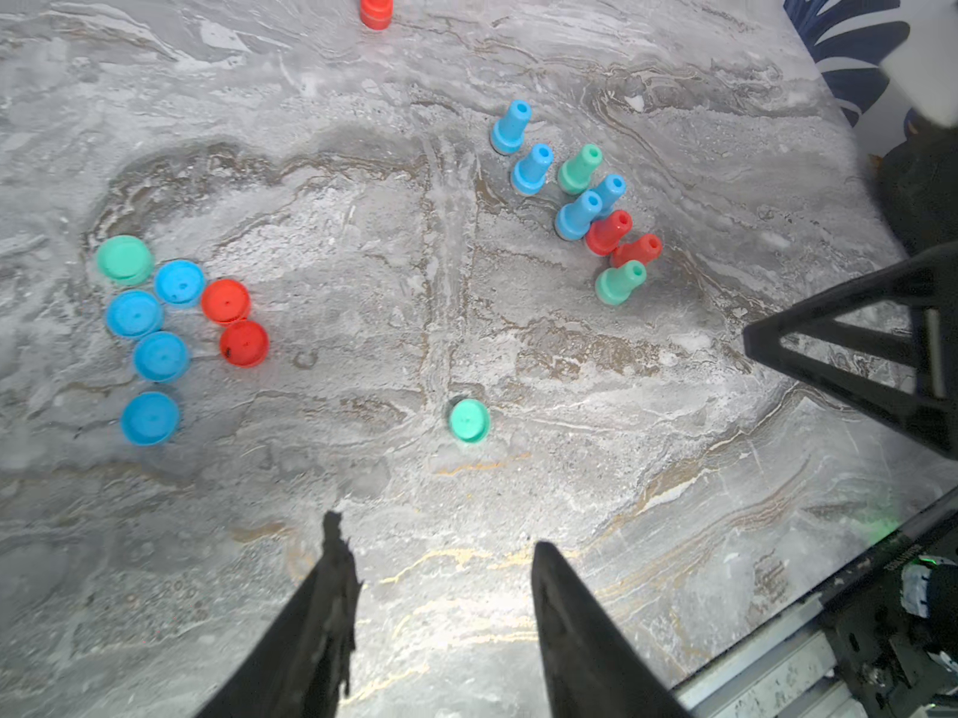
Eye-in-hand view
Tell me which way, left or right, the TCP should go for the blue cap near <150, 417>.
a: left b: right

a

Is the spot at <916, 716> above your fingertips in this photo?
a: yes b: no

b

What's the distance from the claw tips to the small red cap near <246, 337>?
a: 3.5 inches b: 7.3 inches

b

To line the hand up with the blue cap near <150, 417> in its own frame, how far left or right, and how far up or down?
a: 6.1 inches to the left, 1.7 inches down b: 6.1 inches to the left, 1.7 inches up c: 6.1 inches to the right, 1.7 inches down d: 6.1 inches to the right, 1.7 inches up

a

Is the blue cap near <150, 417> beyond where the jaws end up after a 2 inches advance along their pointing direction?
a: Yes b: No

a

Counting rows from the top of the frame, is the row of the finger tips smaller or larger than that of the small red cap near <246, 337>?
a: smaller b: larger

b

